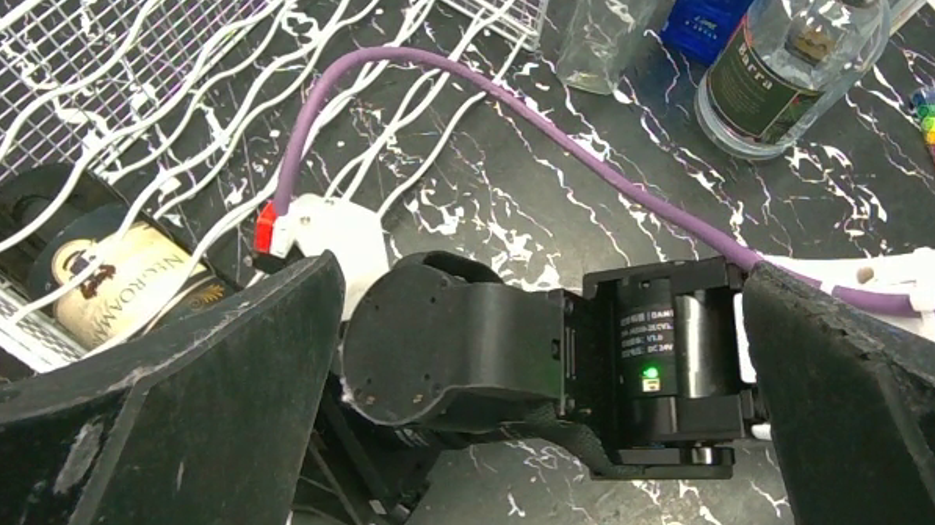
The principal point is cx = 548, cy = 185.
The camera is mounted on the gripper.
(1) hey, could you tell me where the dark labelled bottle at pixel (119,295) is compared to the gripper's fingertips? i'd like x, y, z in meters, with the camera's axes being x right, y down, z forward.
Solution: (-0.229, 0.042, 0.213)
